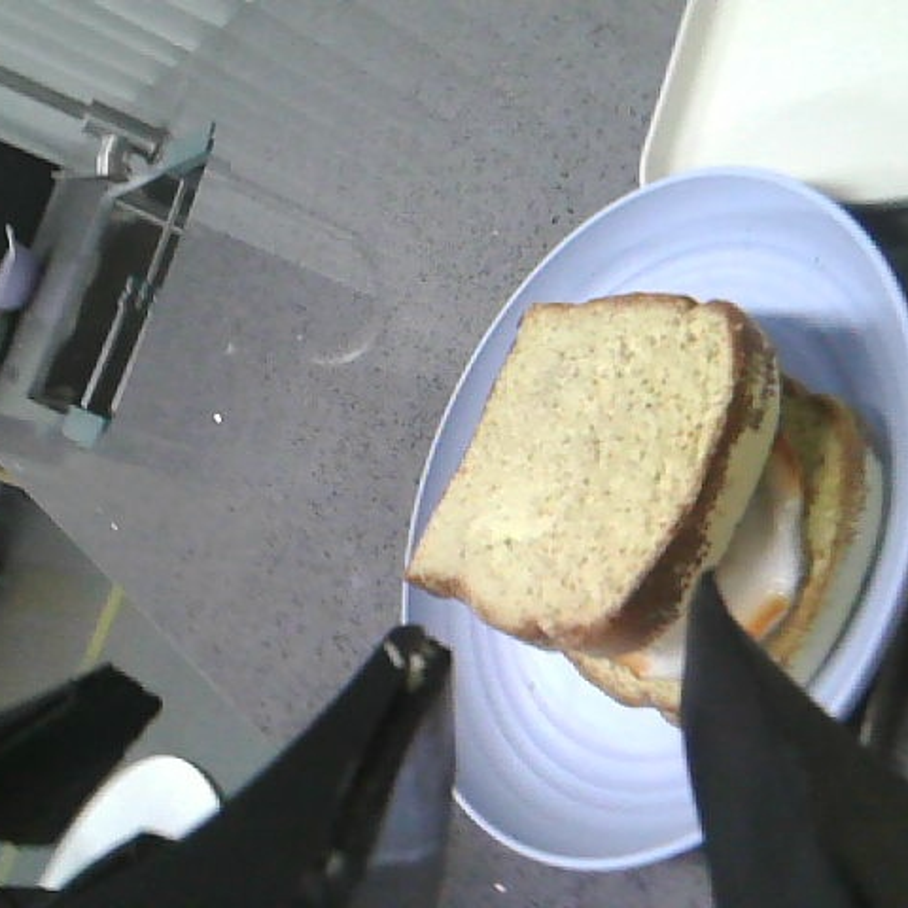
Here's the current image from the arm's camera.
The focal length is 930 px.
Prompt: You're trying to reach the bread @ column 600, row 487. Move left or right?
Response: Right.

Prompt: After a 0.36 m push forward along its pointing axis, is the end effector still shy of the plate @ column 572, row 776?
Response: No.

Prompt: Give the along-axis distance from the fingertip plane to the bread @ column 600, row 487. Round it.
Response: 5 in.

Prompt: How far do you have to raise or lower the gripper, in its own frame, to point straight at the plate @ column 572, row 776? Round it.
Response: 5 in down.

